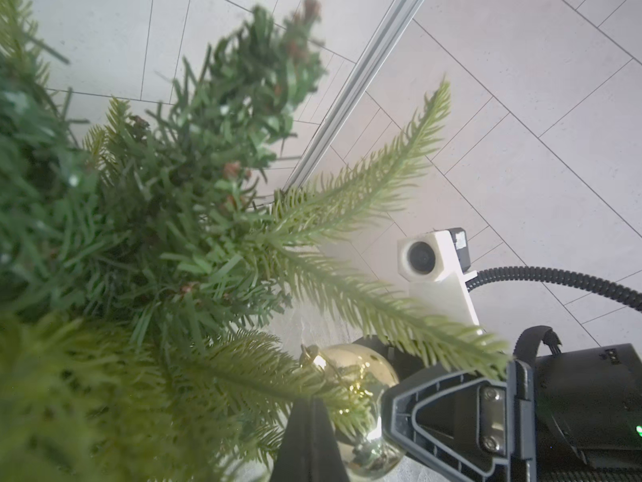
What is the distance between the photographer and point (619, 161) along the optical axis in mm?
416

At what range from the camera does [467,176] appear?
52.6 cm

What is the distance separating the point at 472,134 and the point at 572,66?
14.2 cm

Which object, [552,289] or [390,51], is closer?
[552,289]

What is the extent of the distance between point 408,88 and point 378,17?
129 mm

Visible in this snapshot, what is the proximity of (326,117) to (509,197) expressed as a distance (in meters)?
0.385

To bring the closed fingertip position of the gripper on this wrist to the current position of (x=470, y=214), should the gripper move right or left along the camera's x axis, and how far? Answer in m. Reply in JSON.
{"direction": "right", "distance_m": 0.292}

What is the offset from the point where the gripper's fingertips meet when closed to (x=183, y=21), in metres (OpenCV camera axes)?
(-0.149, -0.281, 0.208)

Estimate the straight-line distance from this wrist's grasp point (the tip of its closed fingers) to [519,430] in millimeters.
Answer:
124

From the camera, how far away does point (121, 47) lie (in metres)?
0.283

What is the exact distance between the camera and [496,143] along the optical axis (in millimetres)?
491

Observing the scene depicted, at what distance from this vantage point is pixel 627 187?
417 millimetres

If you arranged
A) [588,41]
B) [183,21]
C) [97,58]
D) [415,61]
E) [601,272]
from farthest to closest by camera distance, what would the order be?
[415,61] → [601,272] → [588,41] → [183,21] → [97,58]

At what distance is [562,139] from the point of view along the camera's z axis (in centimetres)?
44.3

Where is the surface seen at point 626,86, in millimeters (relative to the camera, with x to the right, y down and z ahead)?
(419, -198, 399)

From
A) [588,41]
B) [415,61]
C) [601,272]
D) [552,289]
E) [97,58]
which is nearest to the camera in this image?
[97,58]

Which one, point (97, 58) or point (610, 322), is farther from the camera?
point (610, 322)

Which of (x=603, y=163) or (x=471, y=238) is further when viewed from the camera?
(x=471, y=238)

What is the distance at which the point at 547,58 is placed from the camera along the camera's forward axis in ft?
1.428

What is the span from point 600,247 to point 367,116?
45.9 cm

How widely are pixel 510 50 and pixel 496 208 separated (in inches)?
9.37

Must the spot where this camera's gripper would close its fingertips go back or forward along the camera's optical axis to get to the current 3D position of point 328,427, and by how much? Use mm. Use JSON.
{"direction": "back", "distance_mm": 18}

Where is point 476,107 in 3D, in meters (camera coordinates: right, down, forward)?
(0.273, -0.218, 0.496)

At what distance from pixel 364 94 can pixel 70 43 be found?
493mm

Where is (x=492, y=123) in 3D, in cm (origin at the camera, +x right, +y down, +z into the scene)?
(29.6, -19.0, 48.8)

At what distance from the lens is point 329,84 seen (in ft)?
1.721

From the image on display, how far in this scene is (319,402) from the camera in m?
0.086
